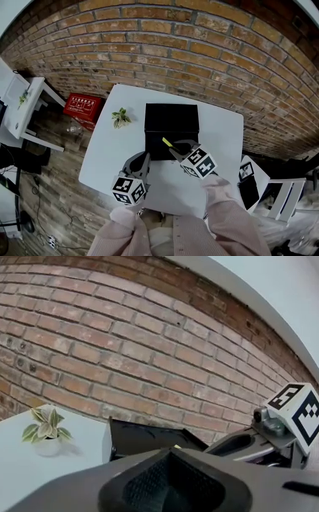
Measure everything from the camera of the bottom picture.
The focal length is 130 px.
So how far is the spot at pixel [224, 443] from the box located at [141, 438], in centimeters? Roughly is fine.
approx. 17cm
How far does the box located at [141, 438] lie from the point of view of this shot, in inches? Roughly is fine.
approx. 11in
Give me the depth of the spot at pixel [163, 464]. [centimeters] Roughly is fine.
approx. 9cm
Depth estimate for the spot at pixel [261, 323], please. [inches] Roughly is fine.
approx. 21in
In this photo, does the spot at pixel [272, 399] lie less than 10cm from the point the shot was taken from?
no
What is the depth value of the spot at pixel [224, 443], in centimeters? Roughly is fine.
approx. 19cm
